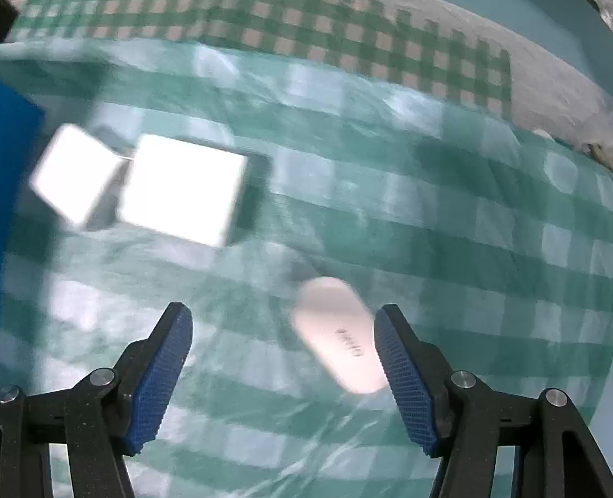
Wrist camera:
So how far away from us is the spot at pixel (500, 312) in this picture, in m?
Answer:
I'd say 0.207 m.
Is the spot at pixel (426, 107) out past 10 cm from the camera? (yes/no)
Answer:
Yes.
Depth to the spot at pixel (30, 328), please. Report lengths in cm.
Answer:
Estimated at 17.7 cm.
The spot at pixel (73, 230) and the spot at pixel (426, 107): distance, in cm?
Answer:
Just about 24.3 cm.
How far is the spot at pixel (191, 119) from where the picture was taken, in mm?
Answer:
I'd estimate 190 mm.
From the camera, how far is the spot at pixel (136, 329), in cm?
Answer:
The spot at pixel (136, 329) sits about 18.7 cm away.
